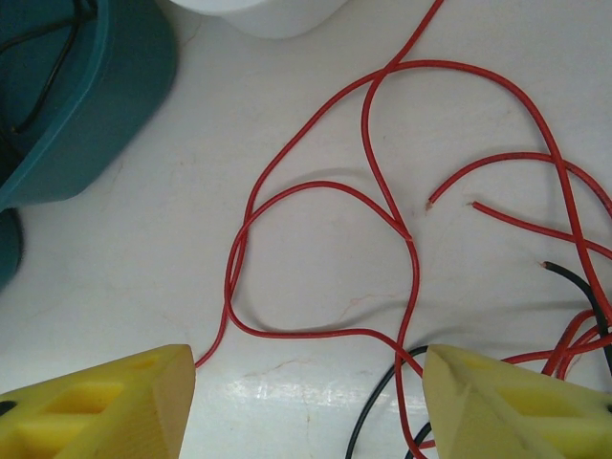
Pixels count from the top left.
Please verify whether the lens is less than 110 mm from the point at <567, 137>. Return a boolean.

false

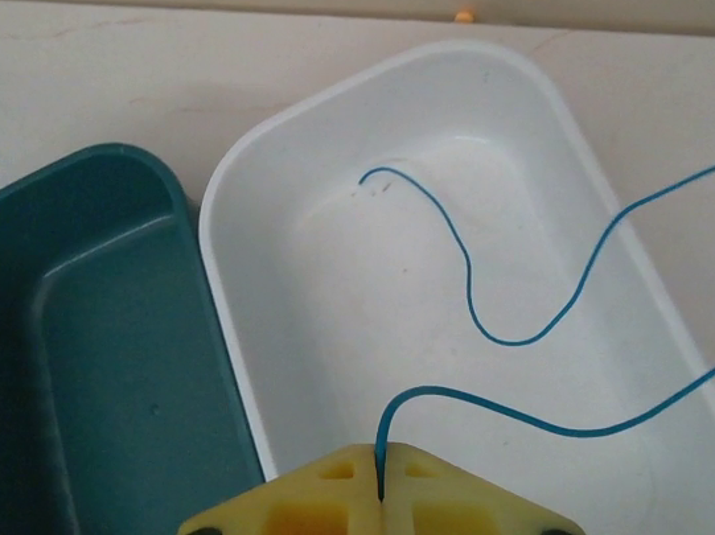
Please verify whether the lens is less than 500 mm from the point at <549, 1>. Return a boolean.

true

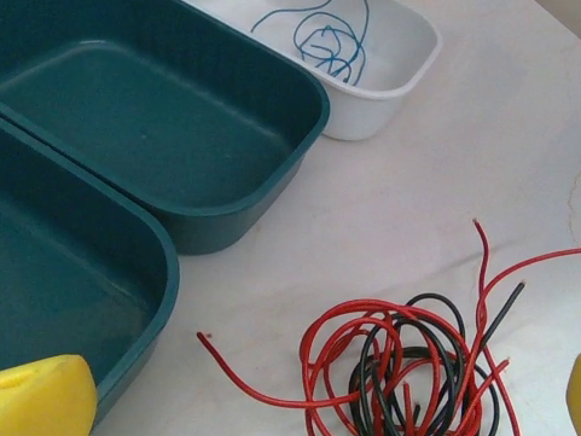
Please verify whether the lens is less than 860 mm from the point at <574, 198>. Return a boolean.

true

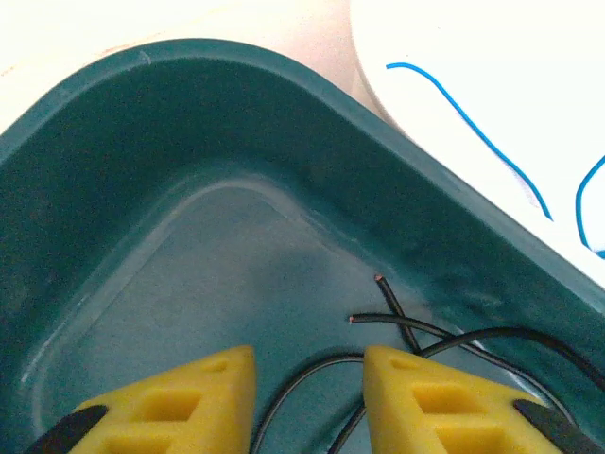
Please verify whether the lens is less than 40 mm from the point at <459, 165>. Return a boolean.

false

